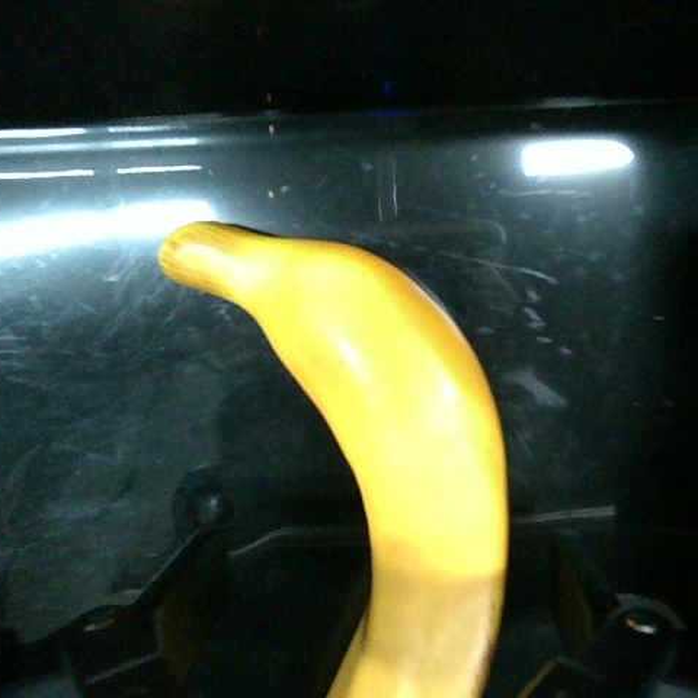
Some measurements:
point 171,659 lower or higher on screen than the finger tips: Lower.
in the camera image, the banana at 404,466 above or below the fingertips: Above.
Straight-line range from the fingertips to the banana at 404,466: 2.2 in.
